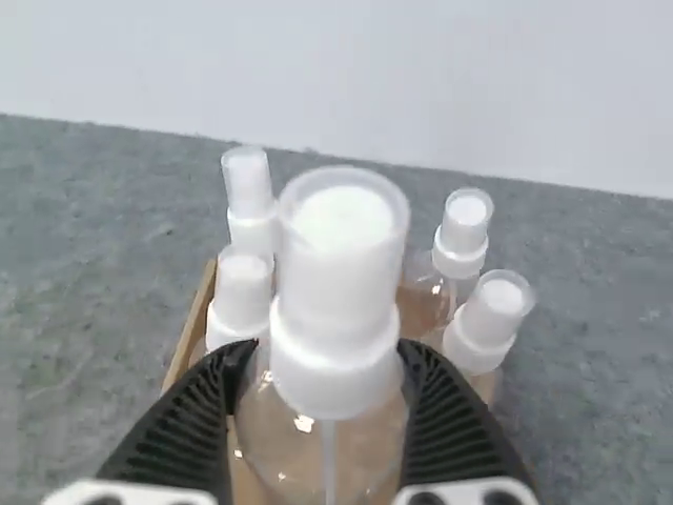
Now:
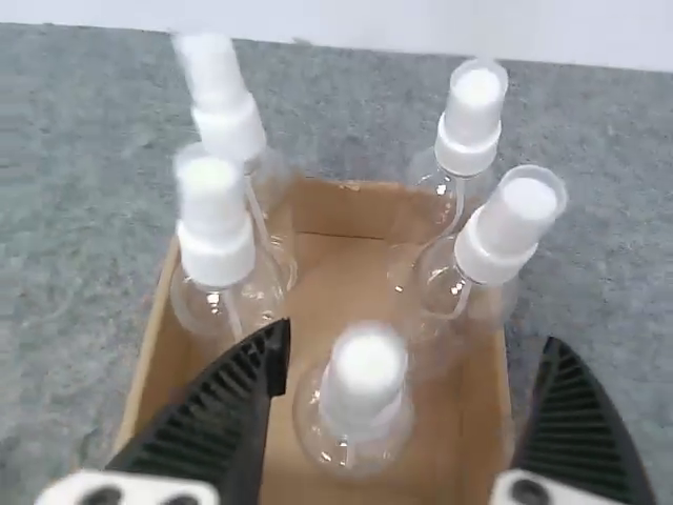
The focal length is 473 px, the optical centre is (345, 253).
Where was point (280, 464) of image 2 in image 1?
out of view
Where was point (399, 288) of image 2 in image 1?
hidden
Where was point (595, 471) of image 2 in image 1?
on the gripper
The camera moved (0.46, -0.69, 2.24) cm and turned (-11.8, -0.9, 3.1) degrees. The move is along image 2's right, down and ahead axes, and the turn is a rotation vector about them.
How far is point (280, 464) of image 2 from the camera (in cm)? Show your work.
In image 1: out of view, so can't triangulate
Depth by eye ~ 22.9 cm
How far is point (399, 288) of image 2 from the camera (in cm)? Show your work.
In image 1: hidden, so can't triangulate
Depth by eye ~ 27.0 cm
